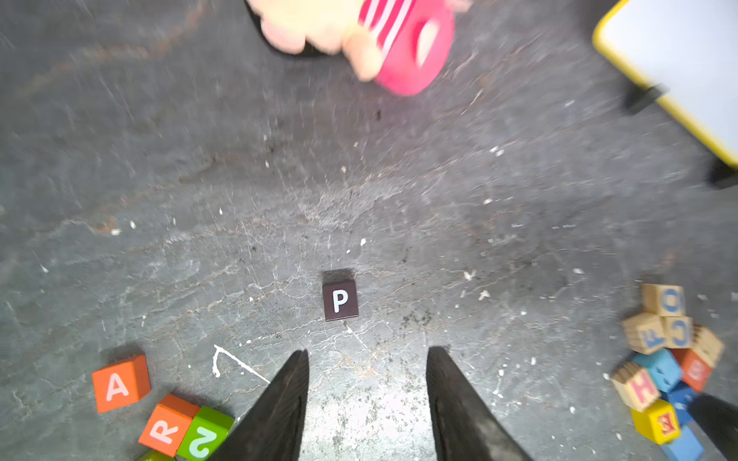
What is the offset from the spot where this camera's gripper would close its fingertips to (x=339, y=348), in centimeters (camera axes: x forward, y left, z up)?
(14.4, 2.8, -6.1)

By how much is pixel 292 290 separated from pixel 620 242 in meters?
0.36

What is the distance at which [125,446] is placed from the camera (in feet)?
0.69

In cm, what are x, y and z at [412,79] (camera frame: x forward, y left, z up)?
(22.7, -3.8, 11.5)

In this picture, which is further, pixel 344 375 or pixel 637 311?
pixel 637 311

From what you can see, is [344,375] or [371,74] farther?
[344,375]

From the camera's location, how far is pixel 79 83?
231 mm

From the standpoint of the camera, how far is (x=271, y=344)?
232 mm

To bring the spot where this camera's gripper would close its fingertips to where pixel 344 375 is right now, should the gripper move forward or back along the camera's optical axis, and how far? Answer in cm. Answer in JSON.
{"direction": "forward", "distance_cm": 14.2}

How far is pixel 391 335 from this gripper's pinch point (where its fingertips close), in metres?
0.16

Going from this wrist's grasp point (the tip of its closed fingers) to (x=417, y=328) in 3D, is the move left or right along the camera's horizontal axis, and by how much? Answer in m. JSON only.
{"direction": "right", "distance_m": 0.047}

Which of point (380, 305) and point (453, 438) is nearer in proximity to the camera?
point (453, 438)

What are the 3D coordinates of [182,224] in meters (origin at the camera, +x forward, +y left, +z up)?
(0.232, 0.167, -0.004)

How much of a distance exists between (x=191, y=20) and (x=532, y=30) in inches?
14.41

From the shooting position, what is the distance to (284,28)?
0.639 feet

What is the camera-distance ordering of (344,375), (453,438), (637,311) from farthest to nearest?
(637,311) > (344,375) > (453,438)

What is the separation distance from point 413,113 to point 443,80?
2.00 inches

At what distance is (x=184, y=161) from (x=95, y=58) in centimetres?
11.9

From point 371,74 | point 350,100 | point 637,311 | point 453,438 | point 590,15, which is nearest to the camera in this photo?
point 453,438

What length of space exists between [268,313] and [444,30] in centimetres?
27.6

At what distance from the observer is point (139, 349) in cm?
21.8

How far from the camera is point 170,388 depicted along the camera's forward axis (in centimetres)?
21.9

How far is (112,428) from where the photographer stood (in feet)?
0.69

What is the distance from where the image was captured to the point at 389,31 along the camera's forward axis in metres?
0.21

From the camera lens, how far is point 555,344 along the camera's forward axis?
10.55 inches

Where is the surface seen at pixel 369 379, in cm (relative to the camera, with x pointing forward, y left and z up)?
(24.0, 0.0, -13.9)

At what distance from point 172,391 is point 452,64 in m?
0.40
